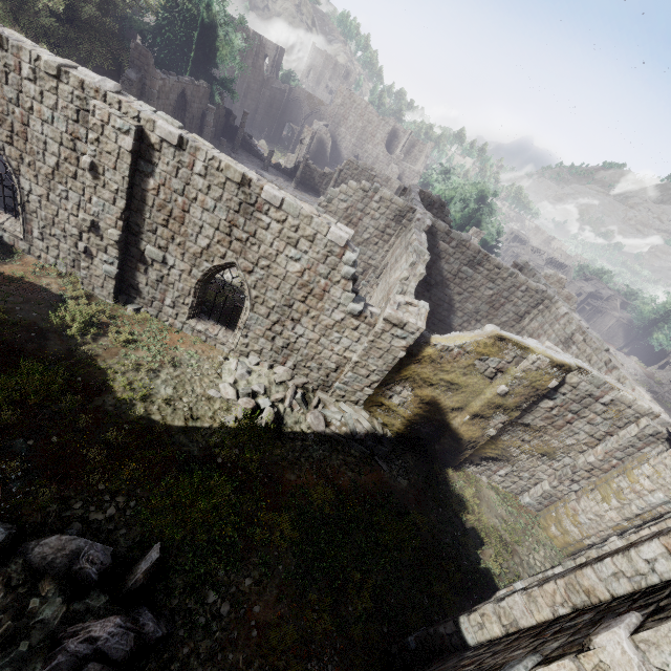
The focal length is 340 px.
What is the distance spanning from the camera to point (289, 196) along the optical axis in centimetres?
1021

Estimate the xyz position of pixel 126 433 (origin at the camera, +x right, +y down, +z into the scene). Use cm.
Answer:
(-559, 262, 897)

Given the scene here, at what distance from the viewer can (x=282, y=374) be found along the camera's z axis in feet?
41.0

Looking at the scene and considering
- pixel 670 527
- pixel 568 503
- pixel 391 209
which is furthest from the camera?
pixel 391 209

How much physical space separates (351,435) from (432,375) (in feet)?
12.3

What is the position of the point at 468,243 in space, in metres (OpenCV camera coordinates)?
(7.41, -5.12, 18.73)

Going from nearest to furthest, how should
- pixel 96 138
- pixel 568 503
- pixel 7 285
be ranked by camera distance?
pixel 96 138 < pixel 7 285 < pixel 568 503

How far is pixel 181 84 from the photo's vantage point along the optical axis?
84.3ft

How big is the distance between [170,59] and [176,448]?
34585 millimetres

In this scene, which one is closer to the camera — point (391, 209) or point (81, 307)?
point (81, 307)

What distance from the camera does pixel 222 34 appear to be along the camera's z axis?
27.3m

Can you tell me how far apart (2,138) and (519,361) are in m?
17.6

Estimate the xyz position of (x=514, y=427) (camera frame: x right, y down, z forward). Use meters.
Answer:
(6.78, 3.48, 12.72)

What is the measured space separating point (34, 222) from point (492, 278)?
21124 mm

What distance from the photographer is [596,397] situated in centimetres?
1145

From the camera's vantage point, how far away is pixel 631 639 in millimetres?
2932

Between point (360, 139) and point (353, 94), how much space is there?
6898mm

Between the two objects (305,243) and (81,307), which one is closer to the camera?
(305,243)

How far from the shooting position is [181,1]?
26.5 metres

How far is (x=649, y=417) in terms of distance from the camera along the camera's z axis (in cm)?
1157

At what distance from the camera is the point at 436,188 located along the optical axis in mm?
54719

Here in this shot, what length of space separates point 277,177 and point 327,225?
28781 millimetres

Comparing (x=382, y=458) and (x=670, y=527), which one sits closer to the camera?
(x=670, y=527)
